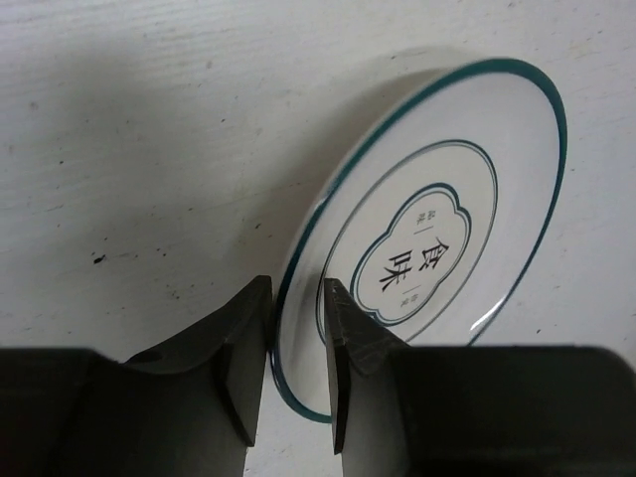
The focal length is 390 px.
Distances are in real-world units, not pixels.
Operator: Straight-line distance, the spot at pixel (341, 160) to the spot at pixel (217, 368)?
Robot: Approximately 97 mm
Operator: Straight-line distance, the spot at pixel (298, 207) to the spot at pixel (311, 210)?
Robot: Approximately 11 mm
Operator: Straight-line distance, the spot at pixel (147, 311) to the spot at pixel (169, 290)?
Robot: Approximately 12 mm
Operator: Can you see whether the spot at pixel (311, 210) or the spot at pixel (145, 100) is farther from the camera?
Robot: The spot at pixel (311, 210)
